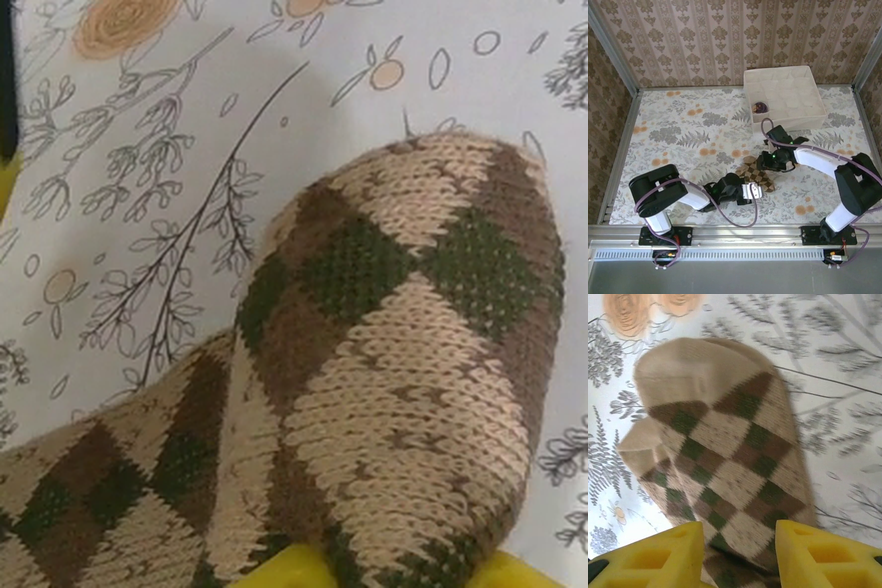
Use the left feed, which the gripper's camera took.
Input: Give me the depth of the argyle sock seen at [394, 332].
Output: 0.085 meters.
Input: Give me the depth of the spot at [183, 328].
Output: 0.162 meters.
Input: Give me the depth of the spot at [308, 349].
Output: 0.091 meters.
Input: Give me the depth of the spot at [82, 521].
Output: 0.137 meters.
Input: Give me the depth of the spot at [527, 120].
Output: 0.146 meters.
